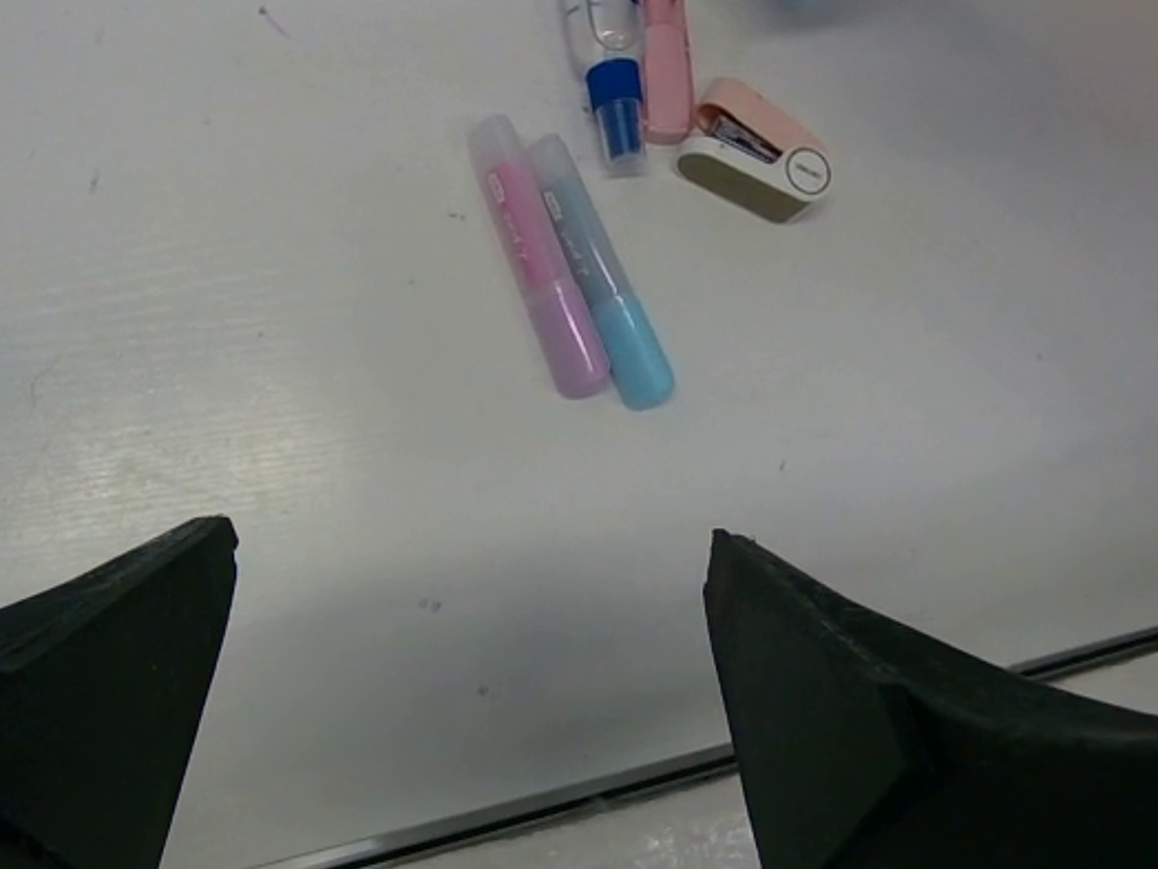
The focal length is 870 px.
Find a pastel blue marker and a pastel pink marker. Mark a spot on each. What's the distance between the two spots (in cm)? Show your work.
Pastel blue marker: pixel (644, 379), depth ~ 35.4 cm
Pastel pink marker: pixel (566, 330), depth ~ 34.9 cm
Difference across the image ~ 3.7 cm
Depth difference = 35.4 - 34.9 = 0.5 cm
Straight-line distance = sqrt(difference across the image**2 + depth difference**2) = sqrt(3.7**2 + 0.5**2) = 3.7 cm
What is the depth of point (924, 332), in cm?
39.7
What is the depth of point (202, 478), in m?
0.332
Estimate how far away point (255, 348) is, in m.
0.340
